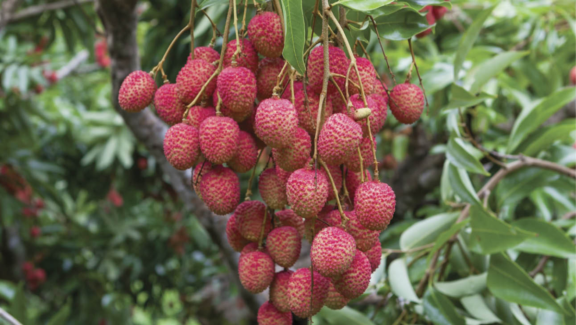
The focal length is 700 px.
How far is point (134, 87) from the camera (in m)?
0.511
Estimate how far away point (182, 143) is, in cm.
48.1
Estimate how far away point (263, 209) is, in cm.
50.5
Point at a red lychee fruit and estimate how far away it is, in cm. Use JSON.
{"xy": [276, 122], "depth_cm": 43.8}
